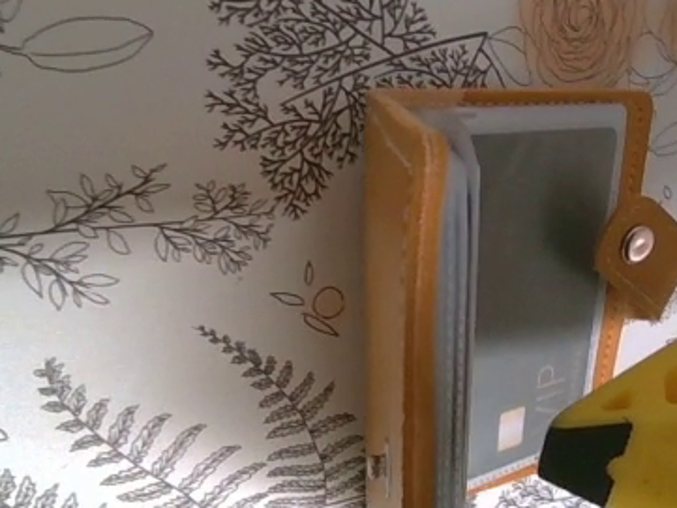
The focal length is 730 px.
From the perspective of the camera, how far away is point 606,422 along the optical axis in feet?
0.424

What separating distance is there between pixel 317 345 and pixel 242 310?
0.020 m

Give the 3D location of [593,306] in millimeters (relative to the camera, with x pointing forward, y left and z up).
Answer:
(185, -66, -14)

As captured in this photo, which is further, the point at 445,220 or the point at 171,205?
the point at 171,205

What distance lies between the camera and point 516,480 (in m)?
0.200

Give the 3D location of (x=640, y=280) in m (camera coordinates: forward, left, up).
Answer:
(0.178, -0.076, -0.007)

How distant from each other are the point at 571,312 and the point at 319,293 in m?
0.067

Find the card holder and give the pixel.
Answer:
(406,295)

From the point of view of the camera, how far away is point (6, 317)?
130 millimetres

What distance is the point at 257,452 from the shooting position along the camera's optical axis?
0.159 meters

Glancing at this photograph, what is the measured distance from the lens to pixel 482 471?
0.178 m

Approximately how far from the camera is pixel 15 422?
135 mm

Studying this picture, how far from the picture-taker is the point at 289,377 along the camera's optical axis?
6.24 inches

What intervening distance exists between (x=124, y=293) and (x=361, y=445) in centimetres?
6.7

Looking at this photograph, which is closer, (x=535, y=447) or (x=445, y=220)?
(x=445, y=220)

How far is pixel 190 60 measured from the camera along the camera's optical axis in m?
0.134

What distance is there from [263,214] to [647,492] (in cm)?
9.3

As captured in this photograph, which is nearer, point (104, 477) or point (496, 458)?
point (104, 477)
